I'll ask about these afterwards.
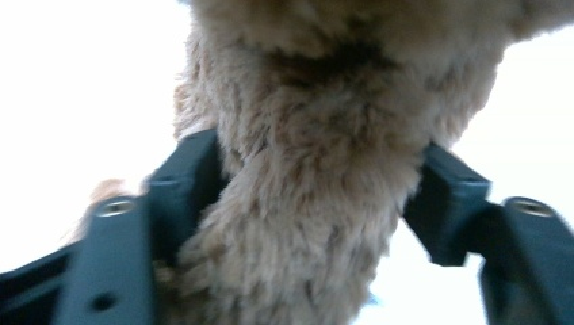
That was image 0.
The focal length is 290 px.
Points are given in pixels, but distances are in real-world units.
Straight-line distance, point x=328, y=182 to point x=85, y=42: 33.4 cm.
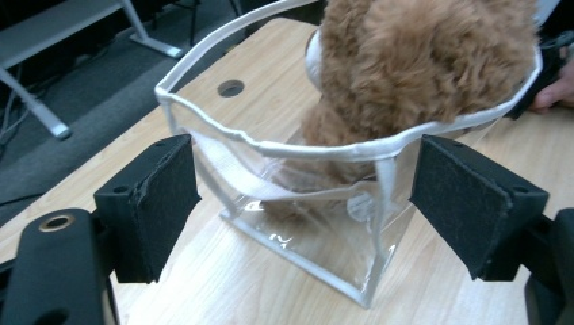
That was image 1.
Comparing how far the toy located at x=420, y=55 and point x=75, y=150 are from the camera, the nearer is the toy located at x=420, y=55.
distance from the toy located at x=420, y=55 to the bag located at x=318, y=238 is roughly 25.1 cm
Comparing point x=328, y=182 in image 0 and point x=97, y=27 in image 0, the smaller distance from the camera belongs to point x=328, y=182 in image 0.
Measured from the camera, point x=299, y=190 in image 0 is 7.2 cm away.
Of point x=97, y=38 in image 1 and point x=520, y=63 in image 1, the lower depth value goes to point x=520, y=63 in image 1.
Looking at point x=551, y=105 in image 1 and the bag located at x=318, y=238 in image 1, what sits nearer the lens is the bag located at x=318, y=238 in image 1.
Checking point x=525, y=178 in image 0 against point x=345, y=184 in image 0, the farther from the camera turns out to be point x=525, y=178 in image 0.
